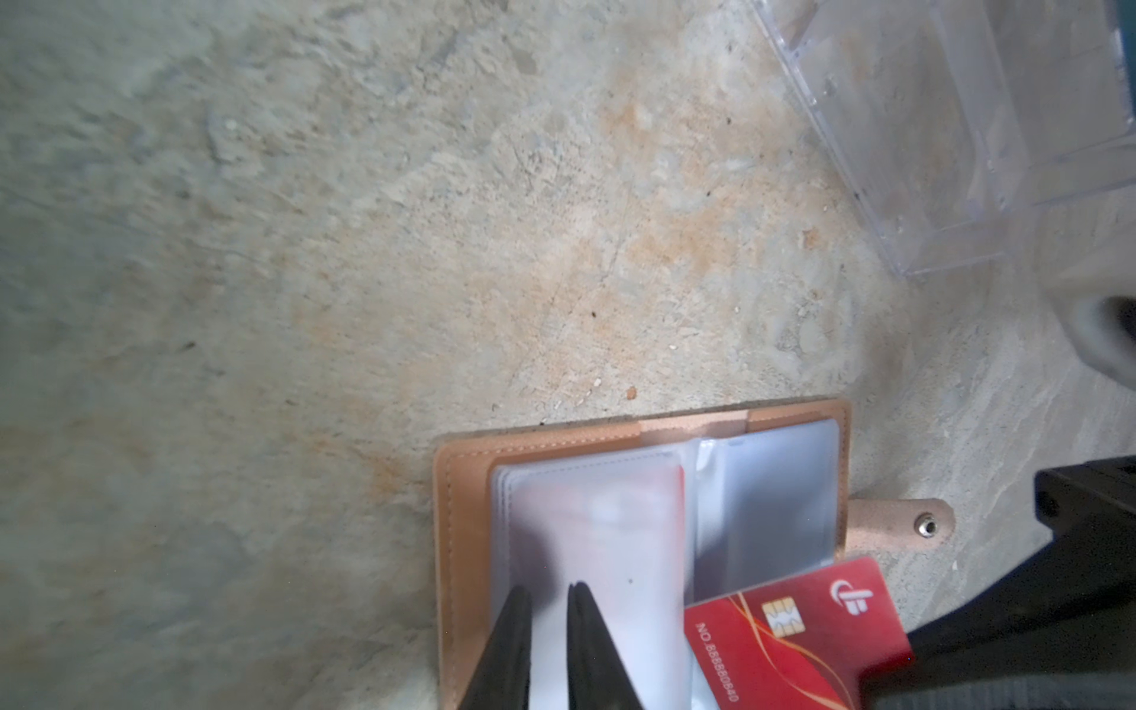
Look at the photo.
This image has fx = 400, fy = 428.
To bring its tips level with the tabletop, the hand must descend 15 millimeters.
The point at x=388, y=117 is 0 millimeters above the tabletop.
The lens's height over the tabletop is 95 millimeters.
